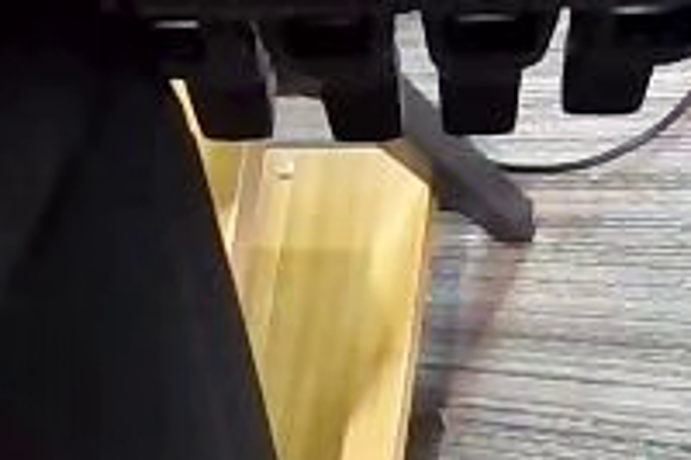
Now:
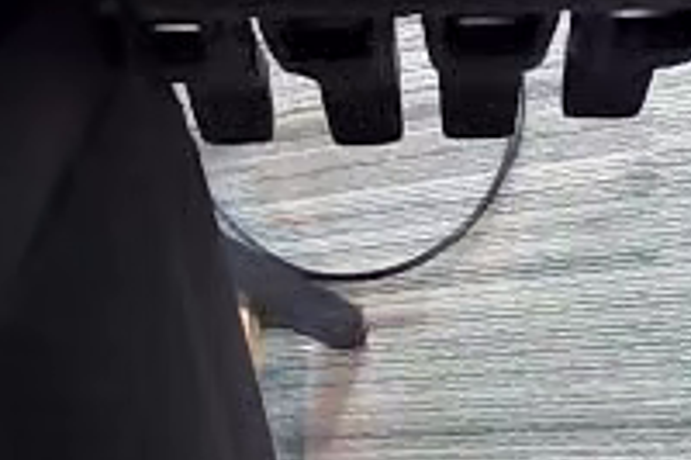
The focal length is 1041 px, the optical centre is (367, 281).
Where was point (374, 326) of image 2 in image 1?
[544, 224]
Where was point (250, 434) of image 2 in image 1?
on the gripper
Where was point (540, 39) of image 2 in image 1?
on the gripper
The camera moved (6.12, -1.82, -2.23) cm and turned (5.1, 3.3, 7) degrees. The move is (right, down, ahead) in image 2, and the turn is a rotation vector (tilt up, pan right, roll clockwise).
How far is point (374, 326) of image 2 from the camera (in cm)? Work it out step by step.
Match in image 1: (544, 224)
Lens distortion: small
Without the rotation = (544, 224) rotated by (-5.1, -3.3, -7) degrees = (480, 299)
Shift in x = 480 − 374 = 106 px
Pixels from centre = 480 − 367 = 113 px
Depth = (focal length × move right − pixels from centre × move ahead) ÷ shift = (1041 × 6.12 − 113 × (-2.23)) ÷ 106 = (6370.92 − (-251.99)) ÷ 106 = 6622.91 ÷ 106 = 62.5 cm
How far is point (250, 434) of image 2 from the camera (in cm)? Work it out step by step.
Match in image 1: it moves with the camera, so can't triangulate
Depth ≈ 7.0 cm
